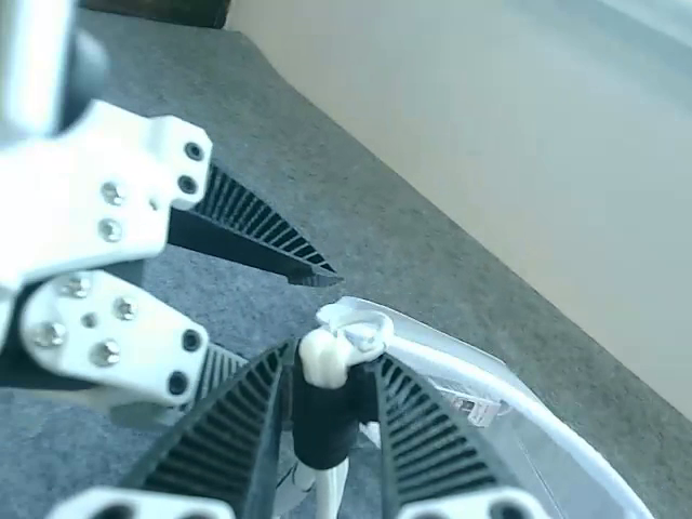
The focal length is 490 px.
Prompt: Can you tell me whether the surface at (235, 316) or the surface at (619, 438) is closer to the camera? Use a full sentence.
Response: Of the surface at (235, 316) and the surface at (619, 438), the camera is closer to the surface at (235, 316).

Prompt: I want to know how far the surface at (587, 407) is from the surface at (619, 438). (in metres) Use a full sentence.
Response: Between the surface at (587, 407) and the surface at (619, 438), the distance is 0.031 metres.

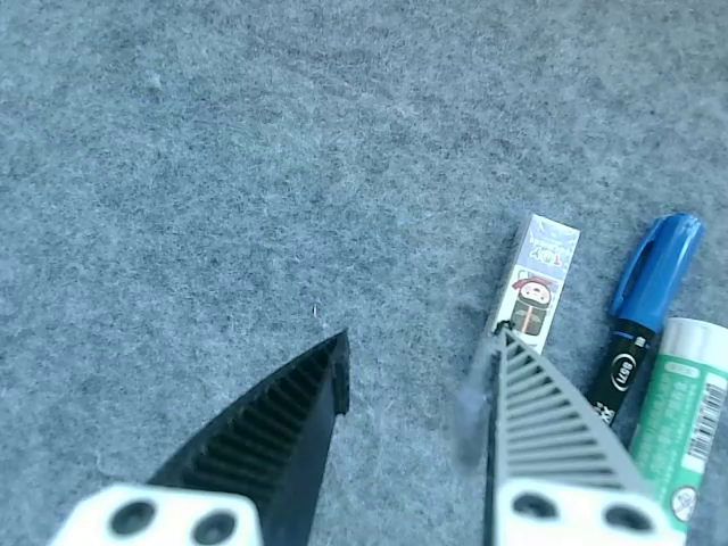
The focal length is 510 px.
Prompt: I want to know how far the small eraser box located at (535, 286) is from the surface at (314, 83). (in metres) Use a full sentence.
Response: Between the small eraser box located at (535, 286) and the surface at (314, 83), the distance is 0.109 metres.

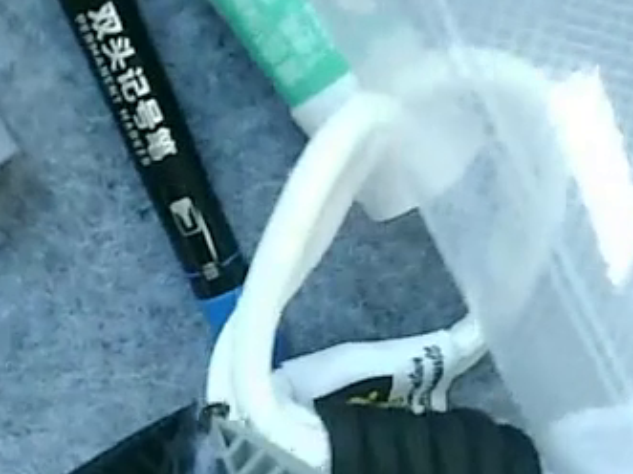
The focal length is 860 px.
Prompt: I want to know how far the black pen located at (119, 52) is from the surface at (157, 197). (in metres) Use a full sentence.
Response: Between the black pen located at (119, 52) and the surface at (157, 197), the distance is 0.023 metres.

